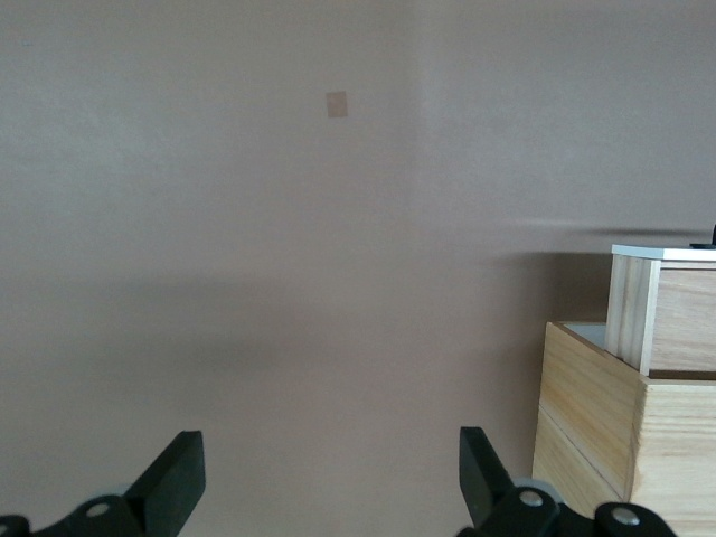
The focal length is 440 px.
How much is the distance from the cabinet at (599, 449) to the drawer at (665, 307)? Use cm. Answer in JSON.
Answer:
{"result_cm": 15.3}
How much is the distance from pixel (74, 308) to pixel (215, 426)? Use cm. Answer in JSON.
Answer:
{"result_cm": 24.2}
How much is the distance from pixel (176, 491) to pixel (297, 341)? Use cm. Answer in JSON.
Answer:
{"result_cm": 43.9}
How much is the distance from pixel (647, 297) to pixel (392, 511)? Use cm. Answer in JSON.
Answer:
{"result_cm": 44.0}
Does the camera see pixel (361, 380) at a greater distance than the cabinet at (599, 449)? Answer in JSON.
Answer:
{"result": true}
What depth would a depth sensor at the camera report for the drawer at (665, 307)? Use cm. Answer in JSON.
Answer:
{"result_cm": 41.9}
